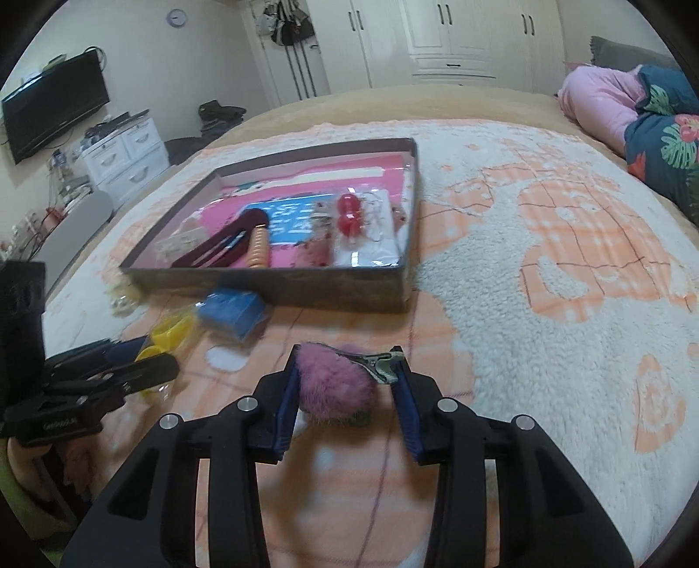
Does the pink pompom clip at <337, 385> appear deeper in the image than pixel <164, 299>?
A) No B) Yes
A)
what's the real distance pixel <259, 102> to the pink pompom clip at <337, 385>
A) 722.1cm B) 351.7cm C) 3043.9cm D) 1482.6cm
B)
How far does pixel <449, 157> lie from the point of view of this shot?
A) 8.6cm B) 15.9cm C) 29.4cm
C)
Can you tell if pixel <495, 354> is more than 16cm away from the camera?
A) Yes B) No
B)
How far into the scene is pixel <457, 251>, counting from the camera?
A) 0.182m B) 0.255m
A)
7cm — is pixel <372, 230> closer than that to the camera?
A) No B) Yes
A)
